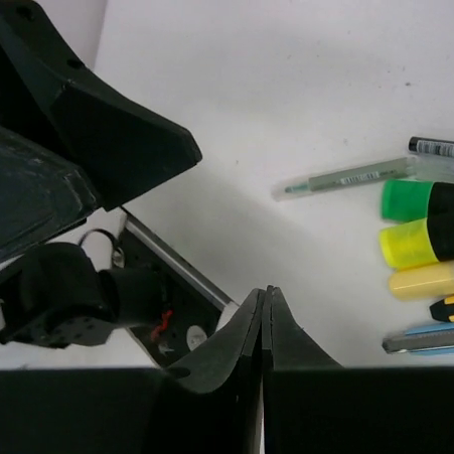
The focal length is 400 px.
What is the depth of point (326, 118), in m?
0.30
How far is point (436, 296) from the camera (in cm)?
24.6
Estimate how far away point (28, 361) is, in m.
0.34
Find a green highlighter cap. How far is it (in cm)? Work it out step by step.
Position in the image: (406, 198)
Opposite edges: (383, 199), (428, 202)
Apparent span = √((428 - 383)² + (202 - 199)²) = 45 px
Physical span ≈ 2.8 cm
Depth = focal length · physical span / apparent span = 400 · 2.8 / 45 = 24.9 cm
